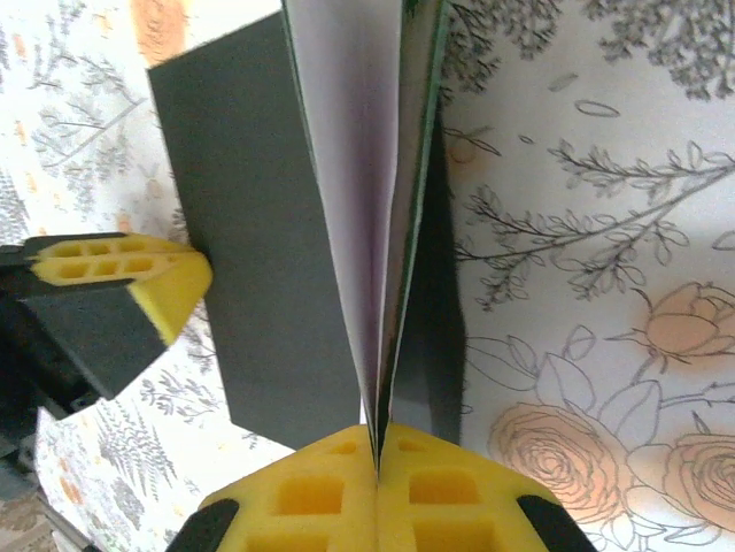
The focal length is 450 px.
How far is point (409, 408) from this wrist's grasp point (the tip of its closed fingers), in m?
0.066

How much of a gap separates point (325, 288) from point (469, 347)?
5.6cm

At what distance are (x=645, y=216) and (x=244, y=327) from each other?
0.532 feet

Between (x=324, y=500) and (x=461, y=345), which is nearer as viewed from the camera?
(x=324, y=500)

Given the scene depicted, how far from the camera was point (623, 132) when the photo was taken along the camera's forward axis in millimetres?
96

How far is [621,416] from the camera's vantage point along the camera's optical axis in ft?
0.372

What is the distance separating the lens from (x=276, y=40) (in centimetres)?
14.5

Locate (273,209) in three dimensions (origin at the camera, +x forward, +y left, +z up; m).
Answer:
(0.168, 0.036, 0.025)

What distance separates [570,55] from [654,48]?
16mm

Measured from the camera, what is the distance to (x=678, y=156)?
0.299ft

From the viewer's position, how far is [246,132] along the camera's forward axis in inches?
6.51

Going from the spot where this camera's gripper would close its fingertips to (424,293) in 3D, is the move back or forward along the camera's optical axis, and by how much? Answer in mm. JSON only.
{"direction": "forward", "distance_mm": 46}

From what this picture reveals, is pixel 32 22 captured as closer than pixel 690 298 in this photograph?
No

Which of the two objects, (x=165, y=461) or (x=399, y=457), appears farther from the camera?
(x=165, y=461)

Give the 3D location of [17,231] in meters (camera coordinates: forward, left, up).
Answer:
(0.373, 0.297, 0.037)

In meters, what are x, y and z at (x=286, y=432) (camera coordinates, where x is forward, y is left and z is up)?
(0.208, 0.039, -0.073)

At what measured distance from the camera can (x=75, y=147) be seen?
26.1cm

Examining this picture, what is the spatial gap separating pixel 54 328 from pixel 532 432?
168 mm

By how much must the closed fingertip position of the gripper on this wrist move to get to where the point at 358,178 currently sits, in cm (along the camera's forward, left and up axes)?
(0.8, 0.4, 5.7)

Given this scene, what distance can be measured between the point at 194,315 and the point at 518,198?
0.179m

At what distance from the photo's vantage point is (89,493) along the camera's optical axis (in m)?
0.487

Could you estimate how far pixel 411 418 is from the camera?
0.516 ft

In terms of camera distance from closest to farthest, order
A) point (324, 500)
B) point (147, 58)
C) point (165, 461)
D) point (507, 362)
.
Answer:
point (324, 500) < point (507, 362) < point (147, 58) < point (165, 461)

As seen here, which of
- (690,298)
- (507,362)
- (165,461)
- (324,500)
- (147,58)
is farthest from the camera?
(165,461)

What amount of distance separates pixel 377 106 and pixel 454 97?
27mm

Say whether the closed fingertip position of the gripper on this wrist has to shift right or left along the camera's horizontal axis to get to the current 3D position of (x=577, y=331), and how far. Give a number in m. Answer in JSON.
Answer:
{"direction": "right", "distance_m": 0.052}

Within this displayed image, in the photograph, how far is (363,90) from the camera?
99mm
